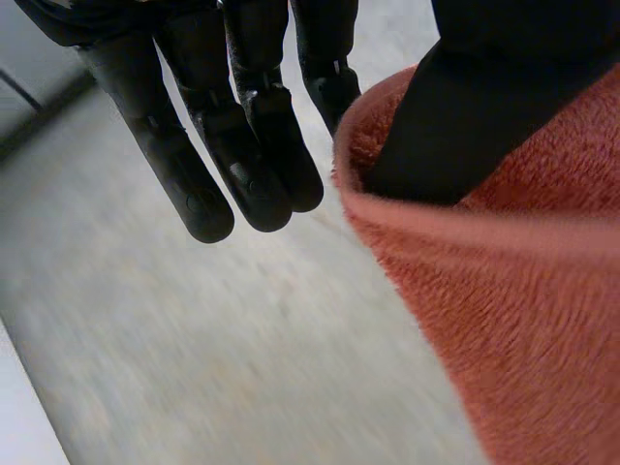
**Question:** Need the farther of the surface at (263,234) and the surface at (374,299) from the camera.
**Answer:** surface at (263,234)

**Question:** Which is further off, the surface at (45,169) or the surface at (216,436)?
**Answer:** surface at (45,169)

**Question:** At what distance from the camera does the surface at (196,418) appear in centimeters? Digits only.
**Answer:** 57.6

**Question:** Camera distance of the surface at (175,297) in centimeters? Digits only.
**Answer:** 69.8

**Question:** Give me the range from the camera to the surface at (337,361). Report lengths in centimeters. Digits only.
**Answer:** 56.0

